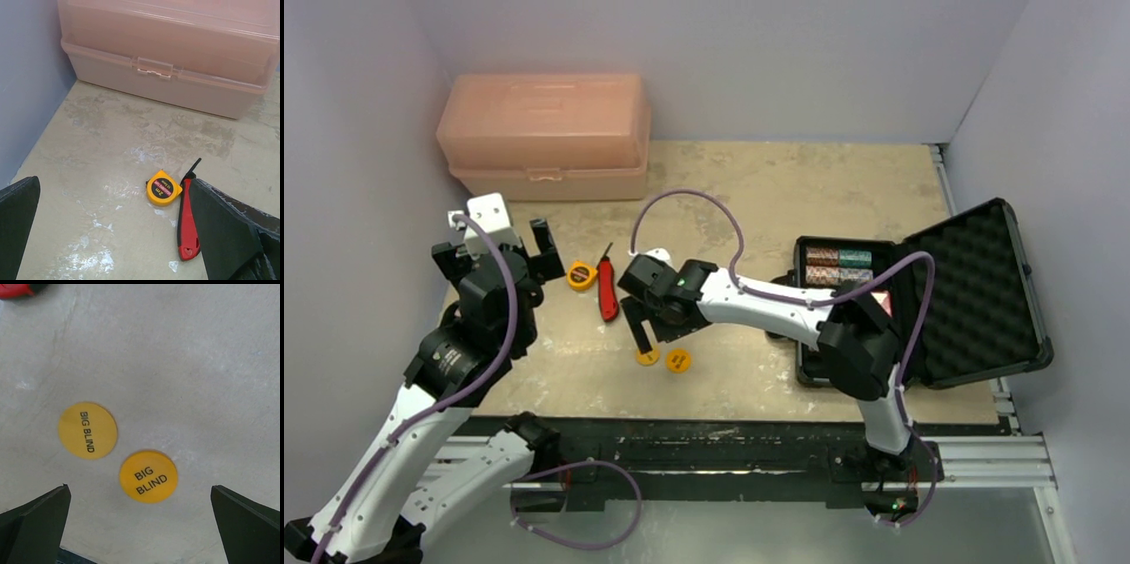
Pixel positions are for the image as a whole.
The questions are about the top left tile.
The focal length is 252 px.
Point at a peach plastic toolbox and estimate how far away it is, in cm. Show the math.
Pixel: (173, 46)
Endpoints: (70, 59), (279, 59)
Size in the image = 279 − 70 = 209 px
True size ≈ 40.7 cm
Depth = focal length × true size / size in the image = 252 × 40.7 / 209 = 49.1 cm
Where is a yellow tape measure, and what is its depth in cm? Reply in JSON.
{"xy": [163, 188], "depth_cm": 46.1}
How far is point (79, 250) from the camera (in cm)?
42.9
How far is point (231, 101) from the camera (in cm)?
50.4
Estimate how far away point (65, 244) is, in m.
0.43
